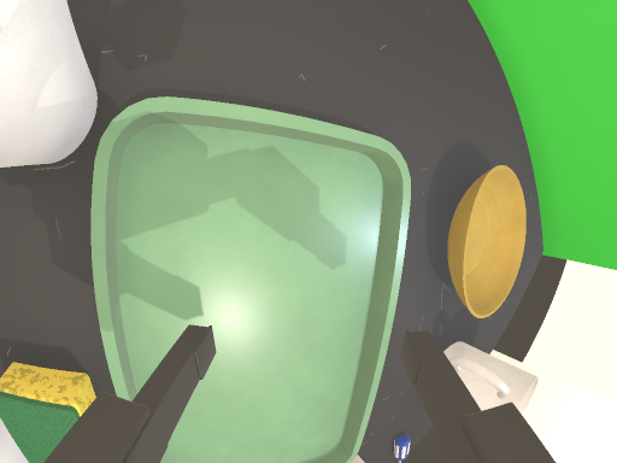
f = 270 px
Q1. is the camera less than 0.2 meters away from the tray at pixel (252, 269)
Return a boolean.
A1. true

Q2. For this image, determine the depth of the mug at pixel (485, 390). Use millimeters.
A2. That's 184 millimeters.

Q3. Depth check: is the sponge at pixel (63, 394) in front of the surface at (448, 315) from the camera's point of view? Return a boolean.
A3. true

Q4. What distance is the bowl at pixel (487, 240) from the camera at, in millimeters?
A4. The bowl at pixel (487, 240) sits about 247 millimeters away.

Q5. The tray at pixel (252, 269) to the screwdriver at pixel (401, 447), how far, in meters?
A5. Approximately 0.283 meters.

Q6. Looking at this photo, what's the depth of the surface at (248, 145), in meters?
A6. It's about 0.136 meters away.

